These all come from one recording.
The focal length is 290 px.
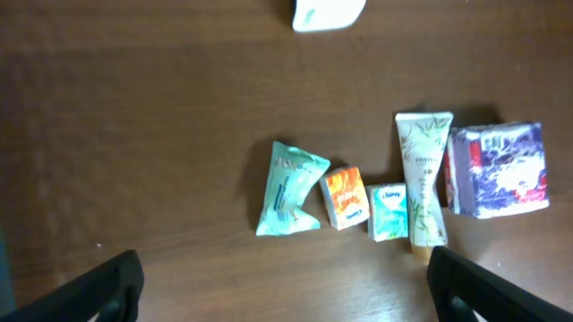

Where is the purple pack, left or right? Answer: Right
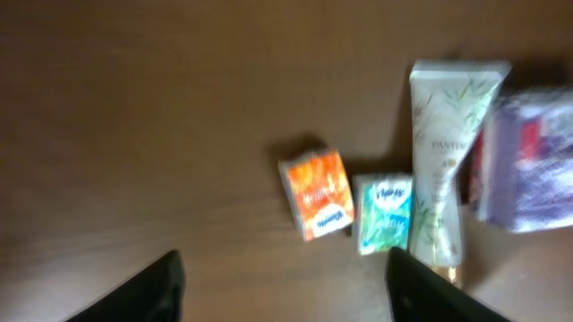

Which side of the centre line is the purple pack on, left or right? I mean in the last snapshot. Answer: Right
